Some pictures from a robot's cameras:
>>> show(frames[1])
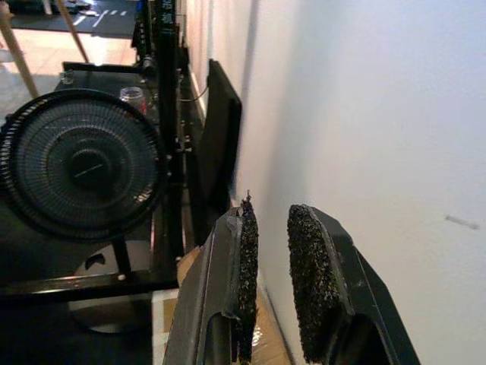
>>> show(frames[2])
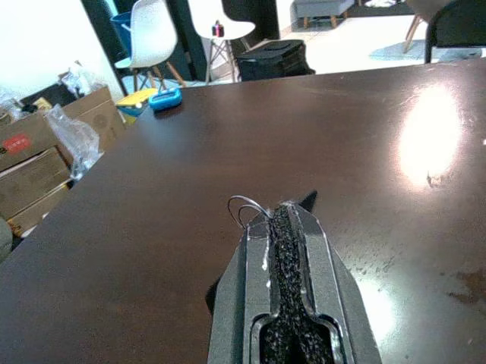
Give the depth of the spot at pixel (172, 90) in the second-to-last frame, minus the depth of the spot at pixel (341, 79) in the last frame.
33.4 centimeters
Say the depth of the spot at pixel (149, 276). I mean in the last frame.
31.3 centimeters
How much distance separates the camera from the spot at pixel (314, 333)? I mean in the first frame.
7.7 centimeters
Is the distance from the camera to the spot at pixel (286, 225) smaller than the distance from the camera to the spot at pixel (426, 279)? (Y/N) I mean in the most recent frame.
Y
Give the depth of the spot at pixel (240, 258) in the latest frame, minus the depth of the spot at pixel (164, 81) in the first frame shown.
-83.6 centimeters
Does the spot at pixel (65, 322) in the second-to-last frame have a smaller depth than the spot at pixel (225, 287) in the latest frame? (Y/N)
N
